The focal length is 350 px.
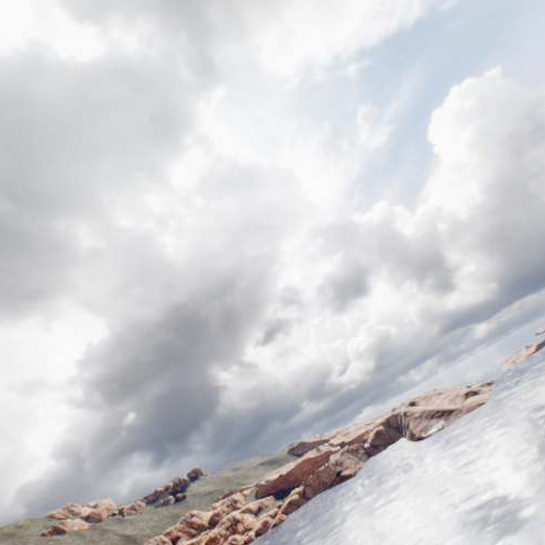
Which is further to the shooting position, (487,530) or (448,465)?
(448,465)

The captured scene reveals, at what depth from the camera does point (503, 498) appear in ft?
150

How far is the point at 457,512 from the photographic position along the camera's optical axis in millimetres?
49401

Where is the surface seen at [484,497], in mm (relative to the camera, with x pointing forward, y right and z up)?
(49421, 33007, -35317)

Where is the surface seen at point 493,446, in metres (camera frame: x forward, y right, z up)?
(68.35, 47.18, -37.53)

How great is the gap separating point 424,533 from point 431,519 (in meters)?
4.33

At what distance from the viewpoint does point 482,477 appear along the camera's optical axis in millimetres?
56640

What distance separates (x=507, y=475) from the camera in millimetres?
52321

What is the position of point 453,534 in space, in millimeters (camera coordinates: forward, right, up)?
(43997, 25248, -36782)

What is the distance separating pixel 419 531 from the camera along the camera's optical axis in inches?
1986

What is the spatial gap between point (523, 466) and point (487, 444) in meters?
22.0

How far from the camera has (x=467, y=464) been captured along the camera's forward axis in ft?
219

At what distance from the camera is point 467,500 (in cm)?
5141

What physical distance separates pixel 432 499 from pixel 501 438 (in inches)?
932

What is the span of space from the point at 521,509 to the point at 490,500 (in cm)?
716

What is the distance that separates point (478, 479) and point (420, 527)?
47.8ft

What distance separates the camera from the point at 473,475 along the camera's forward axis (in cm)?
6001

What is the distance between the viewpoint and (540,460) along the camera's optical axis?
1999 inches

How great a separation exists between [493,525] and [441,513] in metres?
13.3
